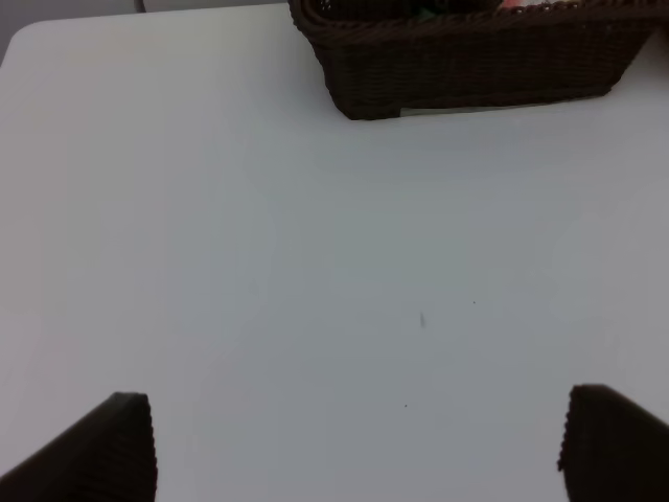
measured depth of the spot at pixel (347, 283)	43.9 cm
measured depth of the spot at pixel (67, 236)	46.9 cm
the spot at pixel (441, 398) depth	38.8 cm
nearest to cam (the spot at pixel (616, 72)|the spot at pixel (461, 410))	The spot at pixel (461, 410)
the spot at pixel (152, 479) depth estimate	12.1 cm
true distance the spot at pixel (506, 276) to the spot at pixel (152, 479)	35.4 cm
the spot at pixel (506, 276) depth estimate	44.1 cm
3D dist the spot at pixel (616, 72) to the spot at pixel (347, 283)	28.4 cm
